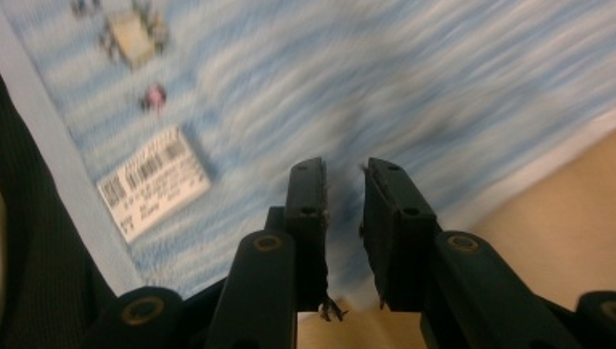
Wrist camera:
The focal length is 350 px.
Operator: Estimate the camera's range to pixel (613, 269).
Robot: 0.136 metres.
Operator: Find the depth of pixel (478, 209).
Robot: 0.138 metres.
Operator: Camera distance of pixel (267, 269)?
Robot: 0.064 metres.
